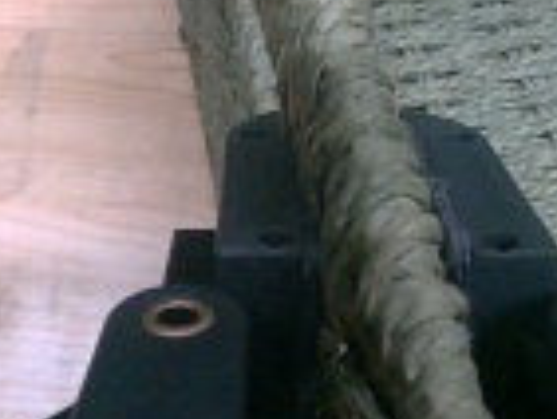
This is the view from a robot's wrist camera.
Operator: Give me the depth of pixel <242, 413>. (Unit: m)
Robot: 0.064 meters
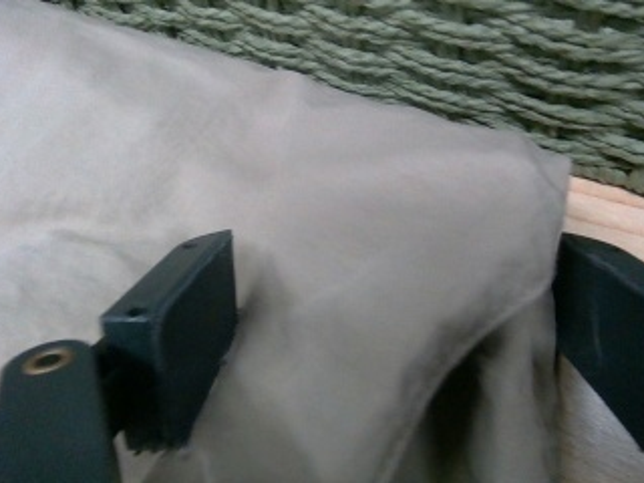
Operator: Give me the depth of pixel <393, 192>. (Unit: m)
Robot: 0.093 meters
